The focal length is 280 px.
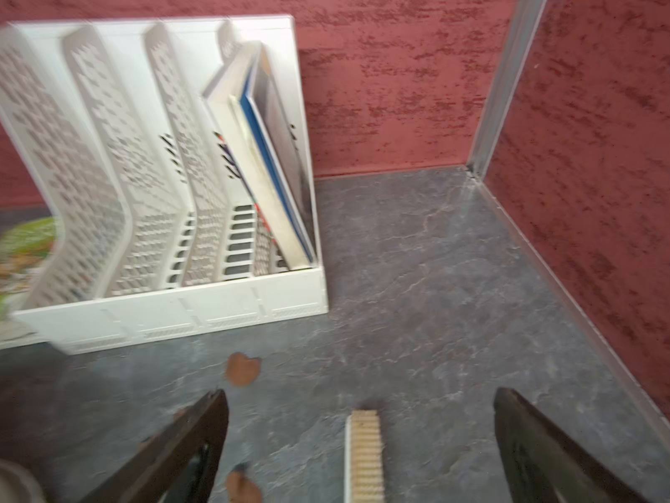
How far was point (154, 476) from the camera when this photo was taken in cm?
6.9

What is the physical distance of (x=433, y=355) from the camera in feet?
1.149

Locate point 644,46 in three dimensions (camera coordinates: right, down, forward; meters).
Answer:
(0.367, -0.226, 0.302)

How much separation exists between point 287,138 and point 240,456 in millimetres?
361

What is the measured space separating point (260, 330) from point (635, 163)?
524 mm

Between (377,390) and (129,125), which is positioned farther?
(129,125)

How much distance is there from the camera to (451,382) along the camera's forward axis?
0.328 meters

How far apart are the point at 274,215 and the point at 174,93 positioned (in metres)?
0.194

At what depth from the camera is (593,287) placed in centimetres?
39.6

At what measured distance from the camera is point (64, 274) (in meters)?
0.378

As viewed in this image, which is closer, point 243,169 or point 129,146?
point 243,169

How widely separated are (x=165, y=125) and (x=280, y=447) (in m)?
0.447

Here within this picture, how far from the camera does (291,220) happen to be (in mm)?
379

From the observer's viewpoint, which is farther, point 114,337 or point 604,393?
point 114,337

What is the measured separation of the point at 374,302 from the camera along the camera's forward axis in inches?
16.00

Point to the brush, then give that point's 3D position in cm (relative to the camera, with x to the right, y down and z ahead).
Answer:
(363, 453), at (2.8, 17.8, 26.7)

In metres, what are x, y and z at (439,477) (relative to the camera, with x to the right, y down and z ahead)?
(0.104, 0.208, 0.272)

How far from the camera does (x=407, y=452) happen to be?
0.943ft
